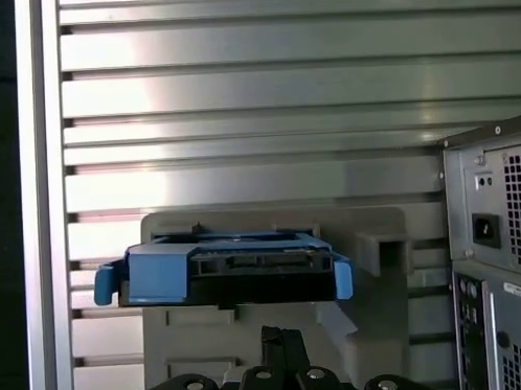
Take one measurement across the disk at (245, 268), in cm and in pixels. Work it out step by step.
Real span ~ 11.3 cm
Edges: (98, 268), (352, 268)
Apparent span = 352 - 98 = 254 px
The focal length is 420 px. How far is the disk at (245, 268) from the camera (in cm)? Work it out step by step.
Depth = focal length * real span / apparent span = 420 * 11.3 / 254 = 18.7 cm
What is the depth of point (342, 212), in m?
0.344
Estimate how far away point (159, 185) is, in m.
0.346
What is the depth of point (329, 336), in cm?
33.7
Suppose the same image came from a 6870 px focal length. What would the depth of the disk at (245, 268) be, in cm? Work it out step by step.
Depth = focal length * real span / apparent span = 6870 * 11.3 / 254 = 305.6 cm
